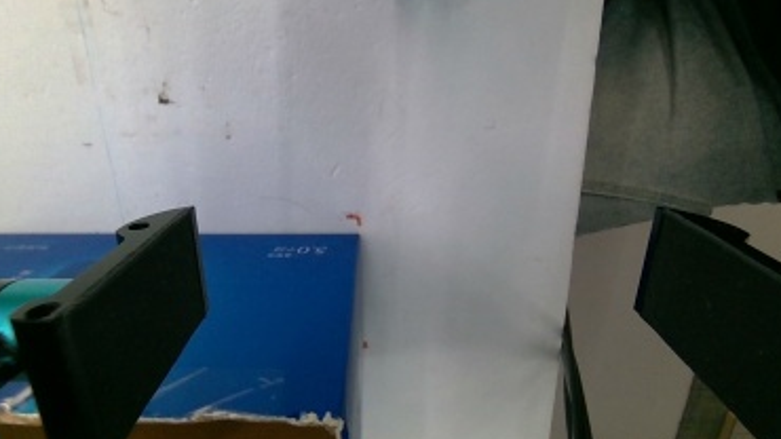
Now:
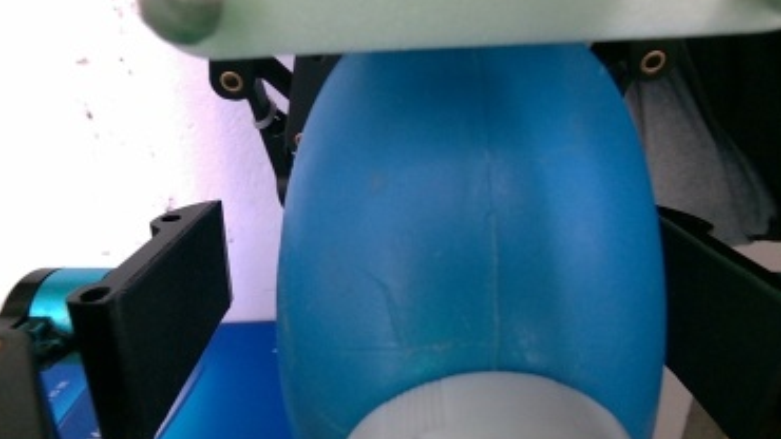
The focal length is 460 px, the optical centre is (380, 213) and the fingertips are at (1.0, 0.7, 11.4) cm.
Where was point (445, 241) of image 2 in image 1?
out of view
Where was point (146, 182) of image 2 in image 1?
[138, 61]
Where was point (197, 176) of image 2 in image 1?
[196, 57]
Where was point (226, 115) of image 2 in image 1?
out of view
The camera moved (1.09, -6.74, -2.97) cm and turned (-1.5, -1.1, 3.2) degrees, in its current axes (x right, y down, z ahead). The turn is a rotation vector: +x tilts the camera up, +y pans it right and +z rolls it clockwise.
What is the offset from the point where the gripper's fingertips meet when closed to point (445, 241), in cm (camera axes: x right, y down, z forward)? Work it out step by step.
Same point in image 1: out of view, so can't triangulate
Depth ≈ 5.6 cm
Right of the camera = (x - centre x) · depth / focal length = (445 - 380) · 5.6 / 460 = 0.8 cm
Down from the camera = (y - centre y) · depth / focal length = (241 - 213) · 5.6 / 460 = 0.3 cm
Offset = (right, down, depth) - fingertips = (0.8, 0.3, 5.6) - (1.0, 0.7, 11.4) = (-0.2, -0.4, -5.8) cm
Between the fingers? no
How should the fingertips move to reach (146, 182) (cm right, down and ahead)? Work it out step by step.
Same point in image 1: (138, 61)
Lens distortion: small
With the camera's turn undone = (138, 61) rotated by (1.5, 1.1, -3.2) degrees = (139, 63)
Shift in y = 63 - 182 = -119 px
Pixels from centre = 63 - 213 = -150 px
Depth = (focal length · move down - pixels from centre · move ahead) / shift = (460 · (-6.74) - (-150) · (-2.97)) / (-119) = (-3100.4 - 445.5) / (-119) = -3545.9 / (-119) = 29.8 cm
Right of the camera = (x - centre x) · depth / focal length = (146 - 380) · 29.8 / 460 = -15.2 cm
Down from the camera = (y - centre y) · depth / focal length = (182 - 213) · 29.8 / 460 = -2.0 cm
Offset = (right, down, depth) - fingertips = (-15.2, -2.0, 29.8) - (1.0, 0.7, 11.4) = (-16.2, -2.7, 18.4) cm
Between the fingers? no
